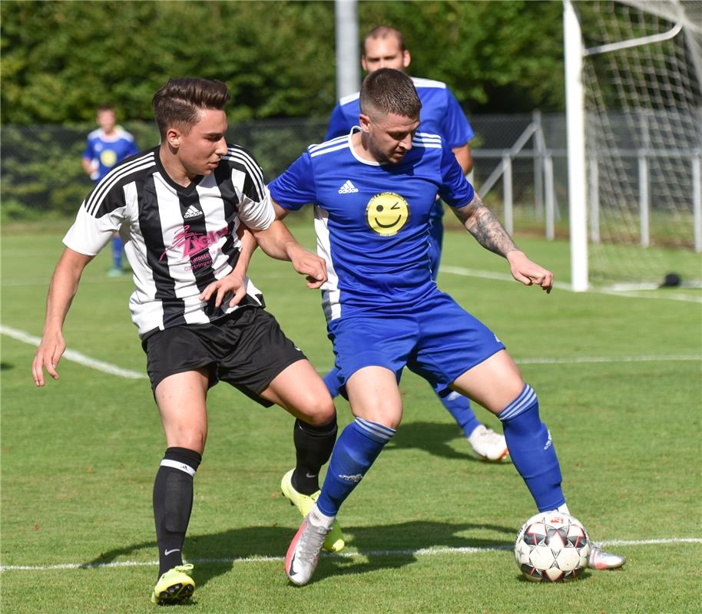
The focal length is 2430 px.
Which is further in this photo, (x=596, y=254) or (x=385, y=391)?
(x=596, y=254)

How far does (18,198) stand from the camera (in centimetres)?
5766

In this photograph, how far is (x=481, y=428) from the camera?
14.3m

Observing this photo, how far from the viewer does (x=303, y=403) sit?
396 inches

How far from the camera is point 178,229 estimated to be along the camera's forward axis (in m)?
9.95

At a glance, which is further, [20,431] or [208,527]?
[20,431]

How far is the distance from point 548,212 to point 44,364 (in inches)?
1560

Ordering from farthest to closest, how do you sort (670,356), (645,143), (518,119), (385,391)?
(518,119), (645,143), (670,356), (385,391)

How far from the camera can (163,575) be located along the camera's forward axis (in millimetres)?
9125

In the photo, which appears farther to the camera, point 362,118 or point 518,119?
point 518,119

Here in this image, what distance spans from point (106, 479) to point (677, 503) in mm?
3423

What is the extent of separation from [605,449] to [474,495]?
2.05 meters

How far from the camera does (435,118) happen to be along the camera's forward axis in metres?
15.2

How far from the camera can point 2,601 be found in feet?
31.0

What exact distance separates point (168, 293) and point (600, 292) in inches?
801

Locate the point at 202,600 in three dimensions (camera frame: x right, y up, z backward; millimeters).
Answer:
(-573, -1133, -9359)

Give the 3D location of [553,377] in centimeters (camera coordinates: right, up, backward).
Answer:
(159, -56, -1912)

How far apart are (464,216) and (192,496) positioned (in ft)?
7.70

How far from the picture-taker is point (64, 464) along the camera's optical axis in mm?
14430

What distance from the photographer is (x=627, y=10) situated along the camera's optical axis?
3522 centimetres

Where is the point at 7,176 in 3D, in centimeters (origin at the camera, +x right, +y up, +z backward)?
(-812, 308, -5737)

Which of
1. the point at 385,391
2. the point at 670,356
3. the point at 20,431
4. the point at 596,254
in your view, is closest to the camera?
the point at 385,391

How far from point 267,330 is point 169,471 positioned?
107 centimetres
